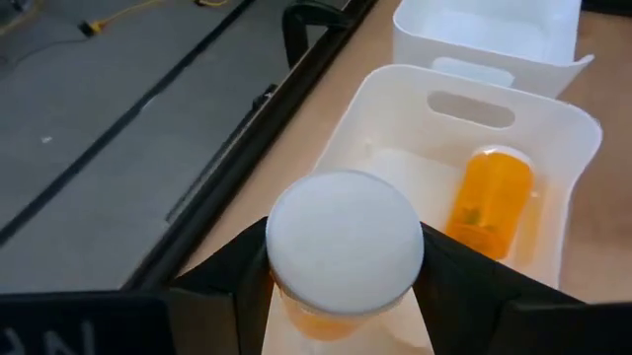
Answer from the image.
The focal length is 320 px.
(1) From this photo, how wide is the capped bottle? In centimetres, please. A rough figure will do. Tell me briefly.
Solution: Approximately 4 centimetres.
(2) Tell me the distance from the viewpoint to the capped bottle. In centimetres, please. A rough figure will do. Answer in a sentence.
Solution: That's 9 centimetres.
